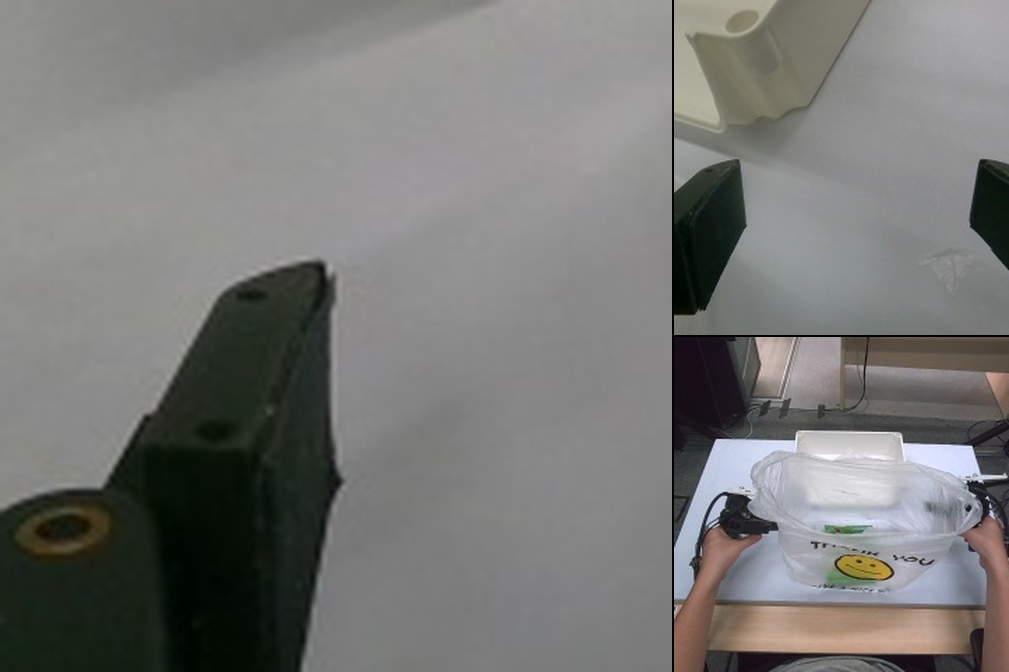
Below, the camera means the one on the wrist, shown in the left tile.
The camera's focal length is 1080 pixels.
Prompt: does the point at (659, 314) sit further than 9 centimetres away from the lens
Write 1 for yes and 0 for no.
Response: 1

Prompt: The point at (254, 101) vs the point at (452, 635): is the first one nearer the camera? Write 1 for yes and 0 for no.
Response: 0

Prompt: From the viewpoint of this shot, is the point at (609, 585) under 10 centimetres away? Write 1 for yes and 0 for no.
Response: 0

Prompt: depth of the point at (219, 245)
Say it as you would aloud.
Response: sixteen centimetres

